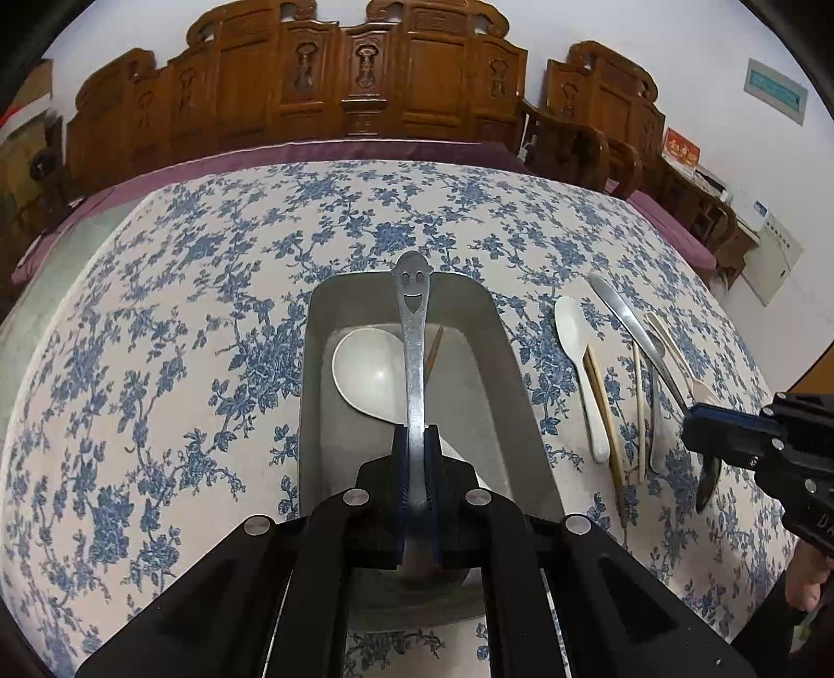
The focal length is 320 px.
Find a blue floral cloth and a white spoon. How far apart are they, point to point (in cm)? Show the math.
Blue floral cloth: pixel (209, 292), depth ≈ 26.1 cm
White spoon: pixel (368, 373), depth ≈ 20.0 cm
Offset across the image ≈ 18.6 cm
Depth offset = 26.1 − 20.0 = 6.1 cm
Distance = √(offset across the image² + depth offset²) = √(18.6² + 6.1²) = 19.6 cm
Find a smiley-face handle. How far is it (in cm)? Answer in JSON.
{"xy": [413, 324], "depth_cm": 15.0}
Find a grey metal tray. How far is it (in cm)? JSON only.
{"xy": [516, 412], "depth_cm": 18.9}
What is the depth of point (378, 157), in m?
0.801
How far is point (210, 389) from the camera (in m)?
0.202
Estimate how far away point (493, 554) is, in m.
0.059
